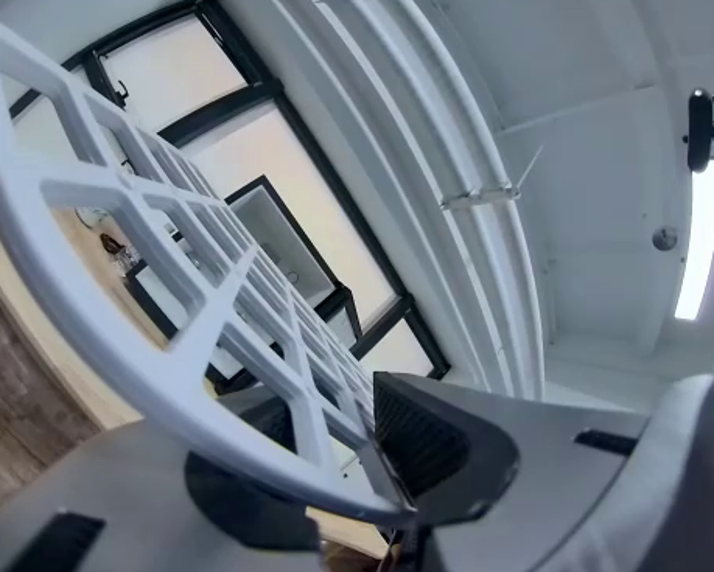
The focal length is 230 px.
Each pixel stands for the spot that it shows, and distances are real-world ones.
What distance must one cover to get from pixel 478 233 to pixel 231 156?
4.620ft

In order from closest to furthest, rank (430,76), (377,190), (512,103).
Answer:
(430,76)
(377,190)
(512,103)

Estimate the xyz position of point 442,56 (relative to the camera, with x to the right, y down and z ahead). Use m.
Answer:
(0.341, -0.843, 0.607)

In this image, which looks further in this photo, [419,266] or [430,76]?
[419,266]

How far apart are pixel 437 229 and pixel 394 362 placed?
1.061 meters

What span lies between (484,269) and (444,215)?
39.5 cm

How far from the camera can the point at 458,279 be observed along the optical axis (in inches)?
61.83

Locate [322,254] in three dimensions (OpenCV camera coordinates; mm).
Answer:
(-211, -196, 1424)

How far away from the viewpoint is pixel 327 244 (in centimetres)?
143.0

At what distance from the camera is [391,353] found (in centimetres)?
177.8

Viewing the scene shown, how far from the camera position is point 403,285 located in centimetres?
172.5

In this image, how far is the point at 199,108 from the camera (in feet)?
2.817

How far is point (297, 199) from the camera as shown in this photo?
4.225 feet

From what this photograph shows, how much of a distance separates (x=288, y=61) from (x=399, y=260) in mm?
1351

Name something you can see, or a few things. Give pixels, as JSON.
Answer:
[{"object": "shelf", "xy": [24, 238]}]

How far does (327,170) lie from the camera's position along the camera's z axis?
1.307 metres

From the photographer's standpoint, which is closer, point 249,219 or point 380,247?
point 249,219

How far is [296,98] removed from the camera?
104.4 centimetres
